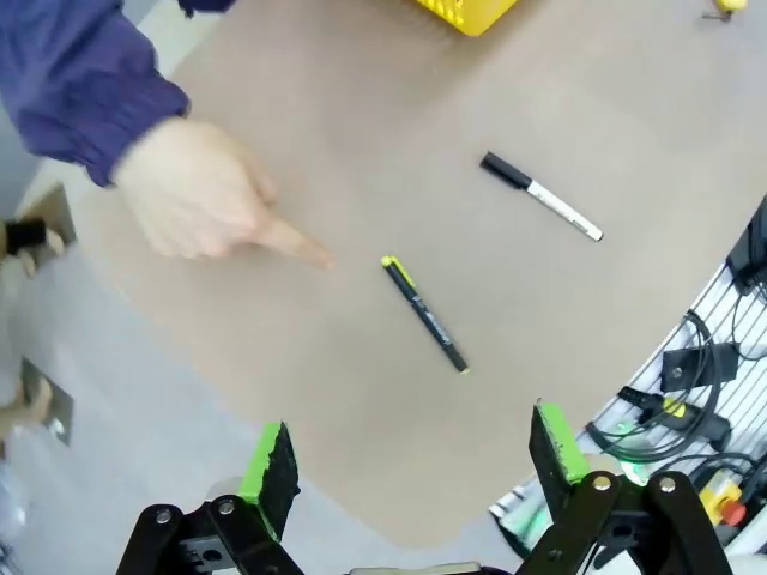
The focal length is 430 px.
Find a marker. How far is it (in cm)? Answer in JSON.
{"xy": [390, 262], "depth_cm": 39.7}
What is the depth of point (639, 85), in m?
0.359
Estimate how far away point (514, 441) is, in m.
0.423
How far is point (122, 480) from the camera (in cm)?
149.0
